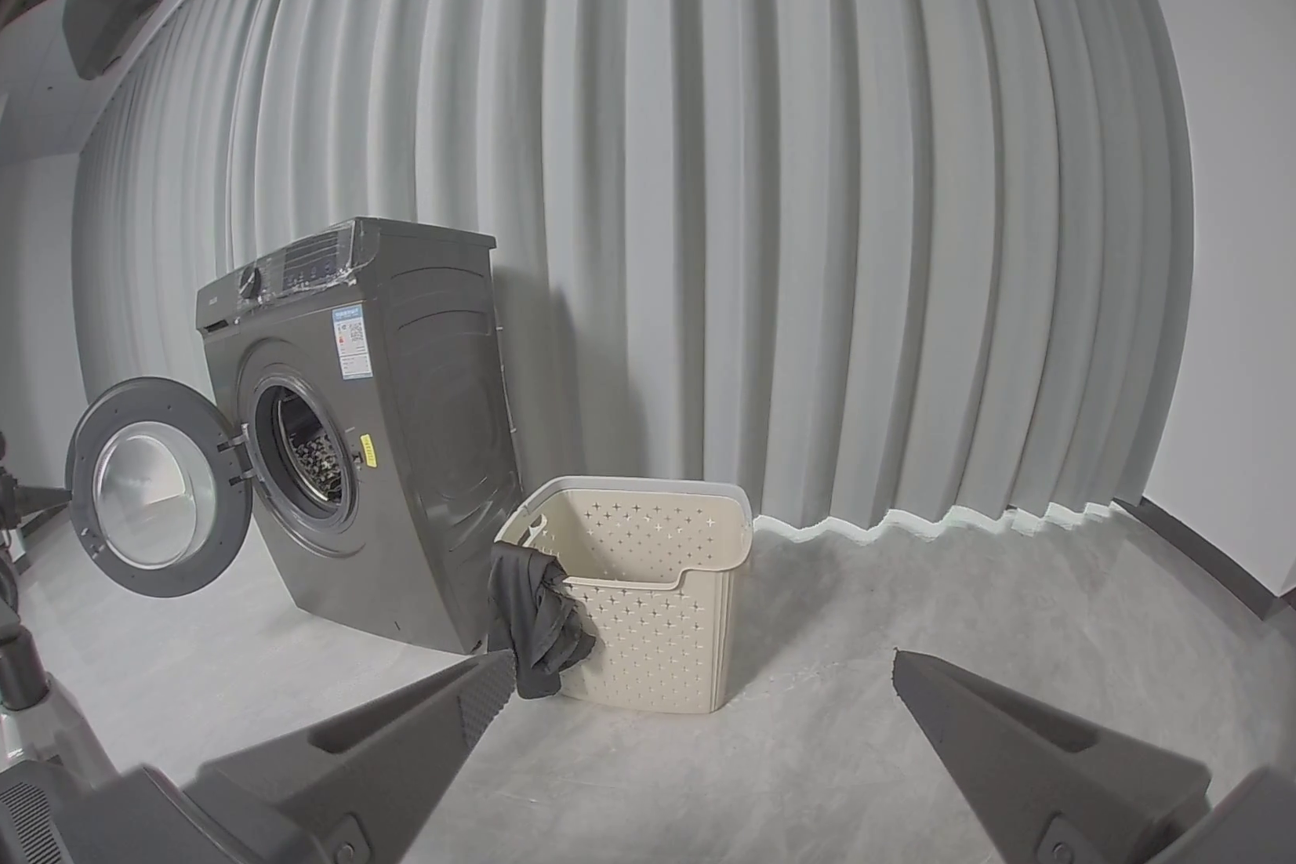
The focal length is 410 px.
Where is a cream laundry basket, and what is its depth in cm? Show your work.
Pixel: (649, 553)
Endpoints: (615, 705), (628, 478)
Span in the image = sqrt((628 - 615)^2 + (705 - 478)^2) = 227 px
Actual span ≈ 42.2 cm
Distance = focal length * actual span / span in the image = 410 * 42.2 / 227 = 76.2 cm
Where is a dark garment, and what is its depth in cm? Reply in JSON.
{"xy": [534, 621], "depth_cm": 53.3}
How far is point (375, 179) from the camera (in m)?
0.84
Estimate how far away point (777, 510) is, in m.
1.21
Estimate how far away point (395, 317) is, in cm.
54.1
